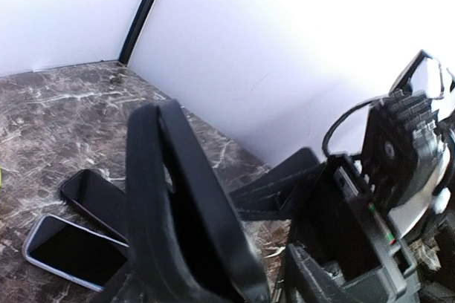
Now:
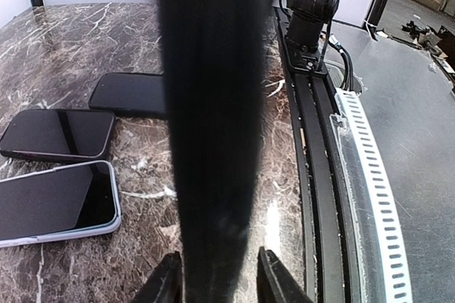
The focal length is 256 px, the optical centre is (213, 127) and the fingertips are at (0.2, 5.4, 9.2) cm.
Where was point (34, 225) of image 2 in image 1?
[70, 265]
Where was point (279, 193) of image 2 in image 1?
out of view
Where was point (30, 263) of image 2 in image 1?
[54, 288]
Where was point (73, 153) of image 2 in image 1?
[121, 233]
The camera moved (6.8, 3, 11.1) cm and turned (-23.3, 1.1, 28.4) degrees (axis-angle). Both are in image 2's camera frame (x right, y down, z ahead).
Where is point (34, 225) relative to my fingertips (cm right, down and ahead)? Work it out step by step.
In image 1: (70, 265)
Lens distortion: too large to triangulate
Depth by eye ~ 18.3 cm
Right of the camera ~ -16.5 cm
Down from the camera ~ 9.0 cm
Offset = (right, down, depth) - fingertips = (-16.5, 9.0, 18.3) - (0.2, 5.4, 9.2) = (-16.7, 3.6, 9.1) cm
Between the fingers? no
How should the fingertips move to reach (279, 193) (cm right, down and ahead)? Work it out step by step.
In image 1: out of view, so can't triangulate
Depth by eye ~ 24.9 cm
Right of the camera ~ 6.7 cm
Down from the camera ~ 6.7 cm
Offset = (right, down, depth) - fingertips = (6.7, 6.7, 24.9) - (0.2, 5.4, 9.2) = (6.5, 1.3, 15.7) cm
Between the fingers? no
